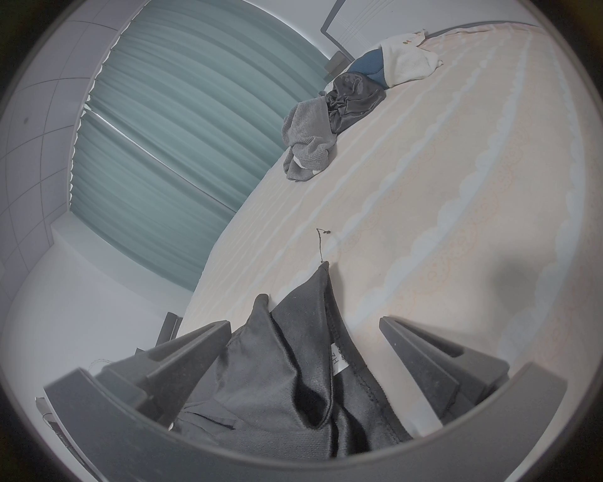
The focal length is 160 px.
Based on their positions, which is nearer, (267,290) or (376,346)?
(376,346)

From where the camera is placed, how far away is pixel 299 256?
0.202m

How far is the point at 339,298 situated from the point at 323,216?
0.367ft

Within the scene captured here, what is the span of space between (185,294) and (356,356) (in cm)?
279.5

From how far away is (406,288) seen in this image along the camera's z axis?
90mm

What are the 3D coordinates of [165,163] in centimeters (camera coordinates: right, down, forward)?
(-130.8, -74.6, 119.3)

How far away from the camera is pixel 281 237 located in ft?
0.909

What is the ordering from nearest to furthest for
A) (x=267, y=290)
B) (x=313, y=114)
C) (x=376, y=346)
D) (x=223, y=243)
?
1. (x=376, y=346)
2. (x=267, y=290)
3. (x=313, y=114)
4. (x=223, y=243)

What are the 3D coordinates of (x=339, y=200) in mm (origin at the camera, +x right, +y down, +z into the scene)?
(47, -50, 198)

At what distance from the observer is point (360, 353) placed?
89 millimetres

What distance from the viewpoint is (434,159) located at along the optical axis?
0.112m

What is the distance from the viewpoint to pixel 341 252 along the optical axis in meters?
0.150

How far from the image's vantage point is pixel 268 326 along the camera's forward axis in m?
0.152

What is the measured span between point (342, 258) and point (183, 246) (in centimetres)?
216.5

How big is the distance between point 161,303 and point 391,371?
2714 millimetres

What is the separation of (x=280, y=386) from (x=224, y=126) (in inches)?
65.25

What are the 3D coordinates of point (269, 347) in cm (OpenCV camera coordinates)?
(-3.1, 10.2, 13.8)

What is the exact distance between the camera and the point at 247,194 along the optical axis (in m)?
1.531

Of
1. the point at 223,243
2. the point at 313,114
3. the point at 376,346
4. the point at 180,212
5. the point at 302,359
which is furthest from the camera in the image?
the point at 180,212

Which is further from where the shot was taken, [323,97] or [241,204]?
[241,204]

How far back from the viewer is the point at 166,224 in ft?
5.000

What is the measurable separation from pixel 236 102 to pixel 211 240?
143.2 centimetres
